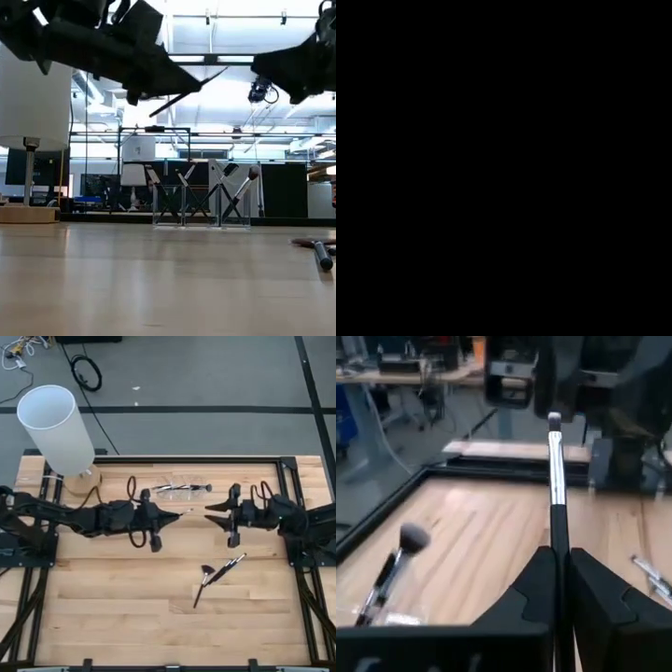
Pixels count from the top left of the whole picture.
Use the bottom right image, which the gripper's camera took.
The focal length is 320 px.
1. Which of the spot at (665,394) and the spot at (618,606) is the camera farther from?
the spot at (665,394)
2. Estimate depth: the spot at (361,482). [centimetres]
about 250.3 cm
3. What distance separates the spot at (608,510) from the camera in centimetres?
about 47.4 cm
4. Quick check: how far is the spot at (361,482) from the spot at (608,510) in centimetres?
about 237.4 cm
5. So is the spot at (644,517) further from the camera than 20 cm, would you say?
yes
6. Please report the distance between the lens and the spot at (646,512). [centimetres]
about 46.2 cm
